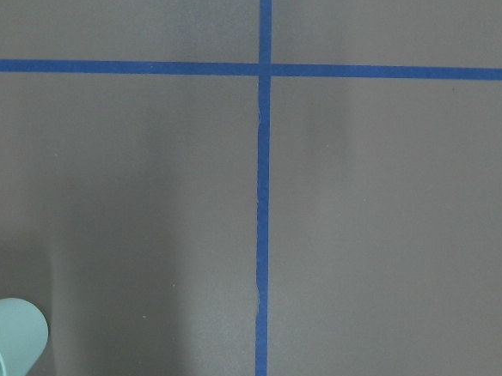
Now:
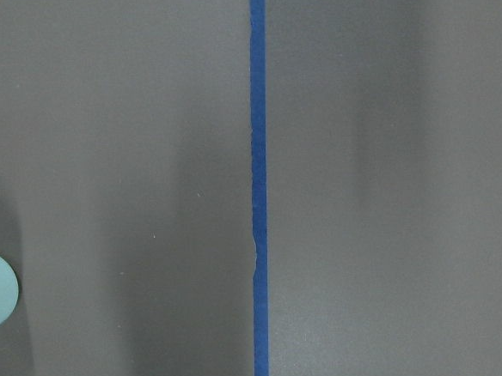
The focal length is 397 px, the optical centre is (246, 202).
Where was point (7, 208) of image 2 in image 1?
[39, 259]
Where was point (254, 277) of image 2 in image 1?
[256, 317]
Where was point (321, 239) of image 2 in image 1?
[310, 285]
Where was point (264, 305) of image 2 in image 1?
[264, 339]
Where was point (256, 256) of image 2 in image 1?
[258, 299]
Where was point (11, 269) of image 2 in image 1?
[42, 314]
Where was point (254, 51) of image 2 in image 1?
[261, 137]
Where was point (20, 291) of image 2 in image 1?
[49, 332]
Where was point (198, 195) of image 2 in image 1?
[212, 249]
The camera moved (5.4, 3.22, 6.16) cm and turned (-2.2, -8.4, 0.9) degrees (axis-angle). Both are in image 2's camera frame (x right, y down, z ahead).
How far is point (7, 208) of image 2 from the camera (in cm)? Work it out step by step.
Match in image 1: (39, 259)
Lens distortion: small
Without the rotation = (39, 259) rotated by (2.2, 8.4, -0.9) degrees = (110, 243)
Disparity in x = 110 − 7 = 103 px
Pixels from centre = 110 − 246 = -136 px
Depth = (focal length × move right − pixels from centre × move ahead) / disparity = (397 × 5.4 − (-136) × 6.16) / 103 = (2143.8 − (-837.76)) / 103 = 2981.56 / 103 = 28.9 cm
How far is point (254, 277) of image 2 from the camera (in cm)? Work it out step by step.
Match in image 1: (256, 317)
Lens distortion: small
Without the rotation = (256, 317) rotated by (2.2, 8.4, -0.9) degrees = (316, 302)
Disparity in x = 316 − 254 = 62 px
Pixels from centre = 316 − 246 = 70 px
Depth = (focal length × move right − pixels from centre × move ahead) / disparity = (397 × 5.4 − 70 × 6.16) / 62 = (2143.8 − 431.2) / 62 = 1712.6 / 62 = 27.6 cm
